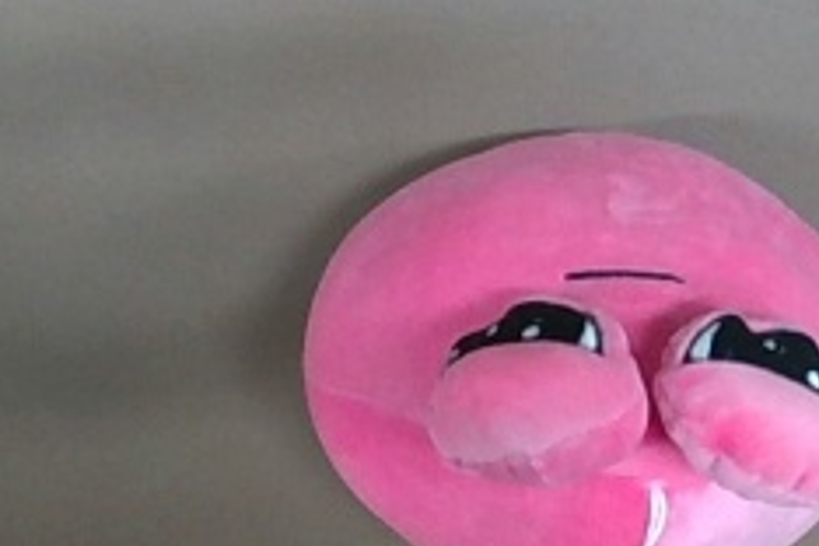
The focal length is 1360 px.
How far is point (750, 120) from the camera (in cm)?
49.0
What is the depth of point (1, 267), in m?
0.505
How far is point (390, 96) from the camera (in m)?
0.488
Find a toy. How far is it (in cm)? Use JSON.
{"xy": [593, 376], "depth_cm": 32.7}
